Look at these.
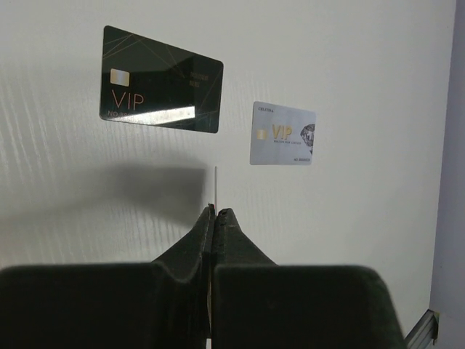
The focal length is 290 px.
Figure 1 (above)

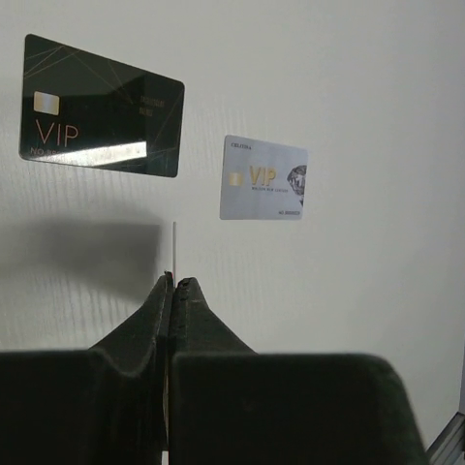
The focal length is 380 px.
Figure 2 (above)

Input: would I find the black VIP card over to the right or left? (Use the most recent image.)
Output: left
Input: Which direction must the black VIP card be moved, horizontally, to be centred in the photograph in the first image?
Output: right
